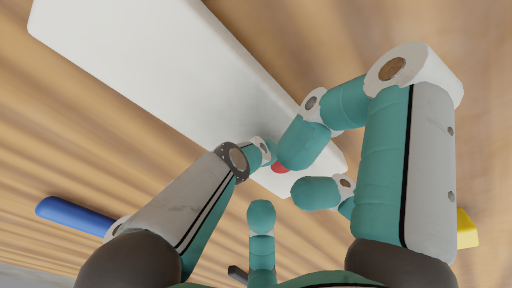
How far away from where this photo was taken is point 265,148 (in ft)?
0.39

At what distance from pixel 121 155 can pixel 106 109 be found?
5.2cm

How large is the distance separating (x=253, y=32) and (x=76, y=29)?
0.09 meters

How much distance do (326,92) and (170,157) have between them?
0.514 ft

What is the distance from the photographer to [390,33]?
4.56 inches

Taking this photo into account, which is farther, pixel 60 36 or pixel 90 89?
pixel 90 89

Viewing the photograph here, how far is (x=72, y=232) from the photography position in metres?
0.32

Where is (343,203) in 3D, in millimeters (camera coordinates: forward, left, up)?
(116, -48, -33)

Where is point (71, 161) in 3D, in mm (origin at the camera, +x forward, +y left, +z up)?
(202, 176, -17)

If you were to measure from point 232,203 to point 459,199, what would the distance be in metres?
0.25

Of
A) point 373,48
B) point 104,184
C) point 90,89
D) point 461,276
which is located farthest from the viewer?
point 461,276

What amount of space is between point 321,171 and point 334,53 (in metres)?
0.09

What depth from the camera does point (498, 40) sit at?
117mm

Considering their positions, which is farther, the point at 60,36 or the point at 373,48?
the point at 373,48

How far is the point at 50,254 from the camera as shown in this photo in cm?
39.7

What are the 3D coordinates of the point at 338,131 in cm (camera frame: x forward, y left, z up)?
(8.8, -3.4, 0.5)

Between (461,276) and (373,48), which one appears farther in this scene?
(461,276)

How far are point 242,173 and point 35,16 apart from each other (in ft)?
0.39

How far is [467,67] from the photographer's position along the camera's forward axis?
128 millimetres

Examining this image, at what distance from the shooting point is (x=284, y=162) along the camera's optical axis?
9.3 cm

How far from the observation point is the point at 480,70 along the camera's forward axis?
0.13 meters

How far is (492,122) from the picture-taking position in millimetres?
155

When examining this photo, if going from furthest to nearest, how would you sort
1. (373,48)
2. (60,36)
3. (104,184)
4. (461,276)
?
(461,276) > (104,184) > (373,48) > (60,36)
